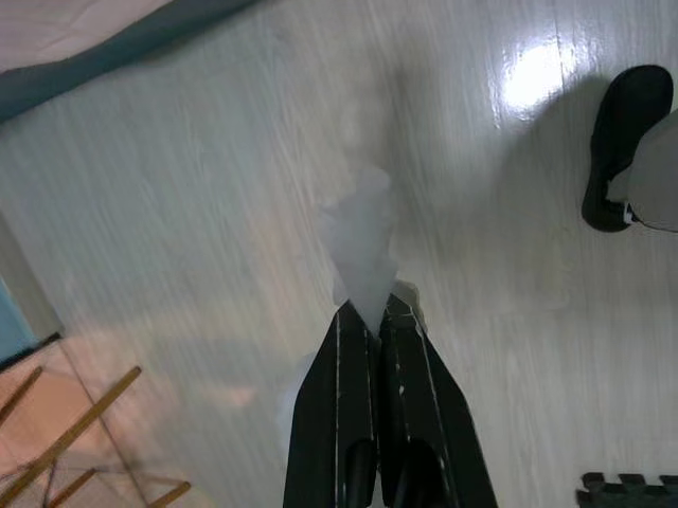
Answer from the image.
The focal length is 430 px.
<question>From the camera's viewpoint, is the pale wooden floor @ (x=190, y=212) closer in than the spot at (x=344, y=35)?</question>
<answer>No.</answer>
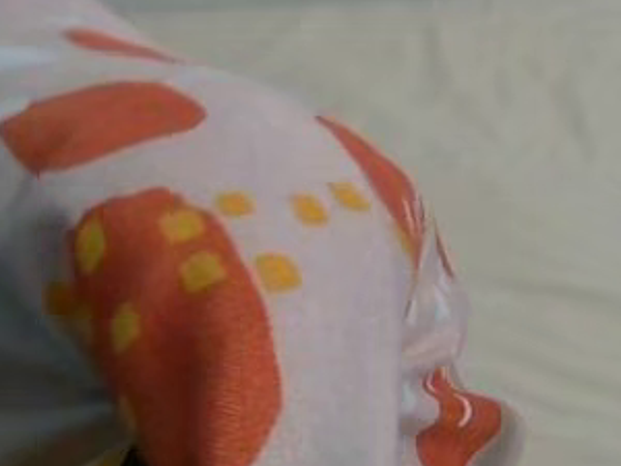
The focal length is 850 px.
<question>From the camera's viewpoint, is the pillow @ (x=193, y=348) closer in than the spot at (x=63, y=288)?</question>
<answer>Yes.</answer>
